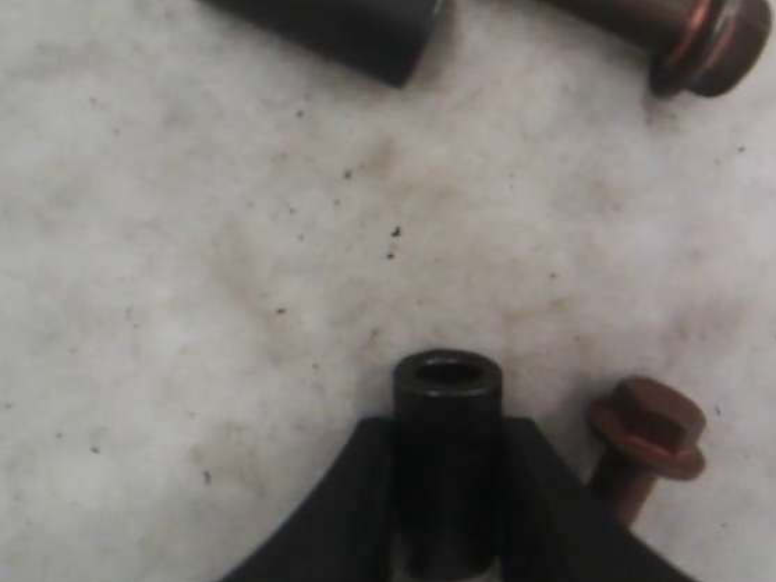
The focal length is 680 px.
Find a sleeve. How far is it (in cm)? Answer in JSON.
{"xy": [446, 499], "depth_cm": 10.7}
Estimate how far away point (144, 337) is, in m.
0.109
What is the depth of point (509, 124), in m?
0.108
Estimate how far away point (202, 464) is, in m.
0.116
